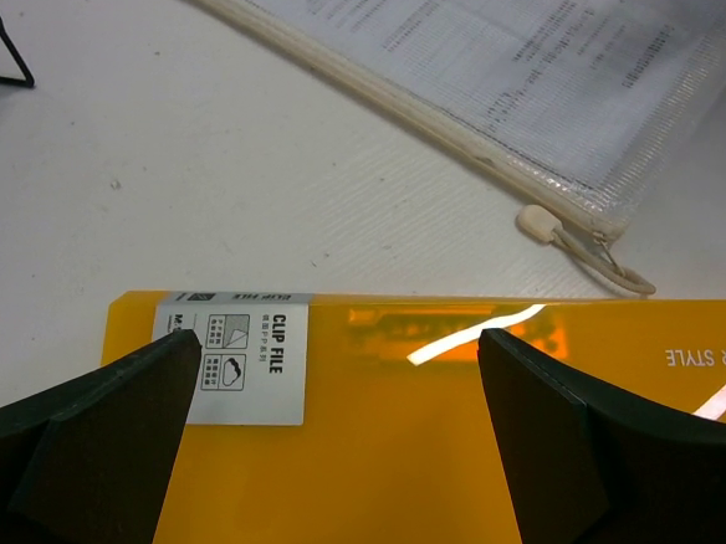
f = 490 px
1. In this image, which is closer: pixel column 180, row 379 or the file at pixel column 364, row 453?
Looks like pixel column 180, row 379.
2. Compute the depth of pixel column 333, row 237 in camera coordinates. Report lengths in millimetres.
Somewhere near 247 millimetres.
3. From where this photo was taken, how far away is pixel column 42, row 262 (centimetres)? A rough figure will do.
I'd say 25 centimetres.
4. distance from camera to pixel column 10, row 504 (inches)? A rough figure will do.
Around 3 inches.
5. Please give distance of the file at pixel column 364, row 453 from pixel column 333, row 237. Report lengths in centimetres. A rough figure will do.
approx 11 centimetres
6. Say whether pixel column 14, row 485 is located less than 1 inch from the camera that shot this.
no
